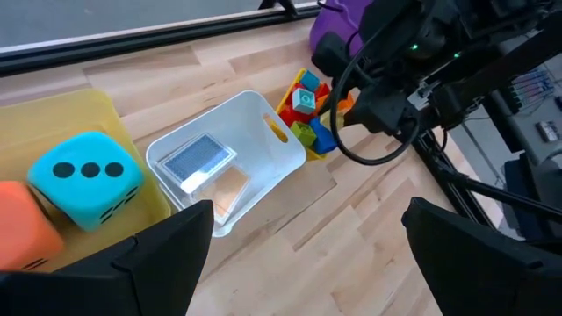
Would the teal die make it through a 0.18 metres-wide passage?
Answer:
yes
Can you tell how far the teal die is from the camera?
Answer:
~0.282 metres
